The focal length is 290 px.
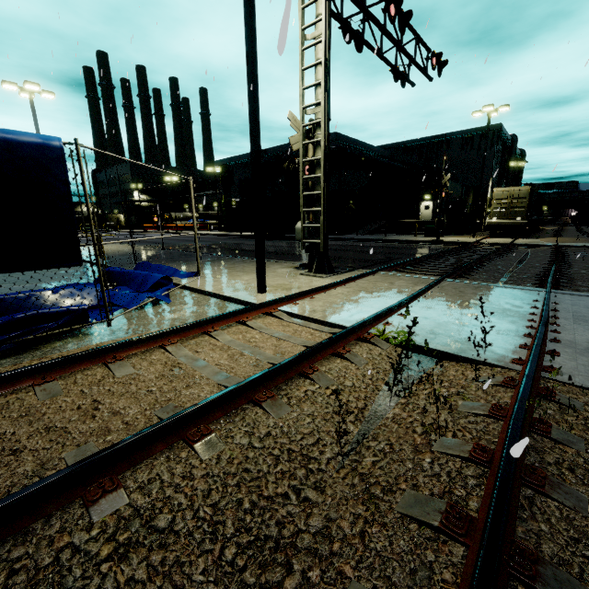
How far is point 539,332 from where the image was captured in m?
4.18

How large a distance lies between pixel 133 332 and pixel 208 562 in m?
4.44

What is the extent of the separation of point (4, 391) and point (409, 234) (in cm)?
3531

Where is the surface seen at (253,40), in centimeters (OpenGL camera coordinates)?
(-84, 525, -607)

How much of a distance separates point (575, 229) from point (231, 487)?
5179cm

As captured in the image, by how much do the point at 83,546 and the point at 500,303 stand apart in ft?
24.0

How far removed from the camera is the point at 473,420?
271 centimetres

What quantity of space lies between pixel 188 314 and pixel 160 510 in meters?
4.73

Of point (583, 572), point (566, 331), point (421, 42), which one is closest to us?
point (583, 572)

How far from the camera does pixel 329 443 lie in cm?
259

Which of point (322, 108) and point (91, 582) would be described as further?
point (322, 108)

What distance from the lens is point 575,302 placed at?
6.23 meters

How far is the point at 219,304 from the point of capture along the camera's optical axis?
277 inches

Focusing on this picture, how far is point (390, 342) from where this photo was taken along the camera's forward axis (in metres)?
4.56

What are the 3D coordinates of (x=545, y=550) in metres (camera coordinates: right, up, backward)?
(1.37, -1.40, -1.61)

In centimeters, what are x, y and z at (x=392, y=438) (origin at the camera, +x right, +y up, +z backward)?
(86, -127, -259)

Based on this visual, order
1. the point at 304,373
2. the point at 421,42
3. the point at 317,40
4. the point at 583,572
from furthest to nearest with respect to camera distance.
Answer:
the point at 421,42
the point at 317,40
the point at 304,373
the point at 583,572

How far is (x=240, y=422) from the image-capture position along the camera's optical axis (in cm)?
270

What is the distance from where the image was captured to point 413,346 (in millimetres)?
4328

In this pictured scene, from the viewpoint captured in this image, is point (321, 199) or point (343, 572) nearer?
point (343, 572)

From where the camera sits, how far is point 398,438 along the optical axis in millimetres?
2586

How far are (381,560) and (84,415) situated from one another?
9.19 feet
